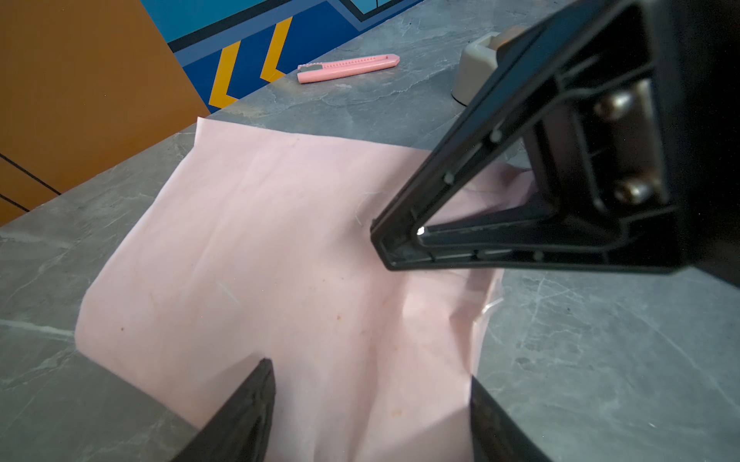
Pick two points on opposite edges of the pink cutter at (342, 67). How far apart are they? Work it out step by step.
True size ≈ 14.0 cm
Edges: (297, 74), (399, 60)
Size in the image = √((399 − 297)² + (74 − 60)²) = 103 px
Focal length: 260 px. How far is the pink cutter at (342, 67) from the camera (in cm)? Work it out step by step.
Distance from the camera = focal length × true size ÷ size in the image = 260 × 14.0 ÷ 103 = 35.3 cm
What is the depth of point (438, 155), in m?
0.078
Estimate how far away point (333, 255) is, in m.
0.120
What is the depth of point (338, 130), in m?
0.301
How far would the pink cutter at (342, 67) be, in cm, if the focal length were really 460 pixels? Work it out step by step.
Distance from the camera = focal length × true size ÷ size in the image = 460 × 14.0 ÷ 103 = 62.5 cm
